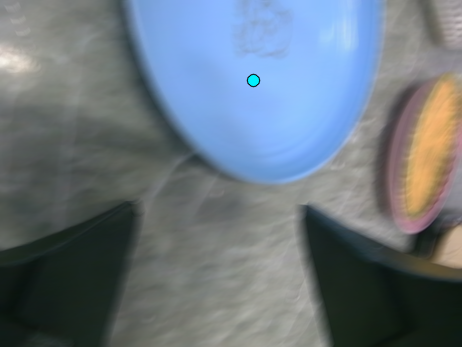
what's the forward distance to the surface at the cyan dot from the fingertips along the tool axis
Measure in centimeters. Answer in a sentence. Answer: The along-axis distance from the fingertips to the surface at the cyan dot works out to 8.2 cm.
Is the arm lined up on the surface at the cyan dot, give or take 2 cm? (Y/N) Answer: N
